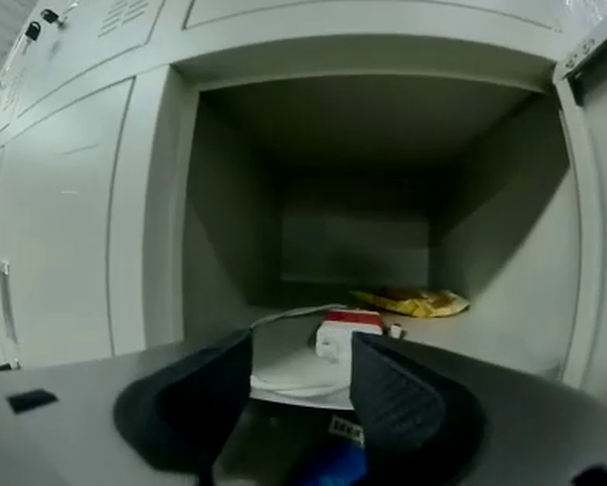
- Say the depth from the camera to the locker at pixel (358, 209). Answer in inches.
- 19 inches.
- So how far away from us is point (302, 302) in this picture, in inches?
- 15 inches.
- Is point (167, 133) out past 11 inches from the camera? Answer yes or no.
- No.
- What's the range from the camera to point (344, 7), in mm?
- 94 millimetres.
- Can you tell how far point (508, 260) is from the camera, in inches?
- 9 inches.
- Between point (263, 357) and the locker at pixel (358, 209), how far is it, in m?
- 0.37 metres.
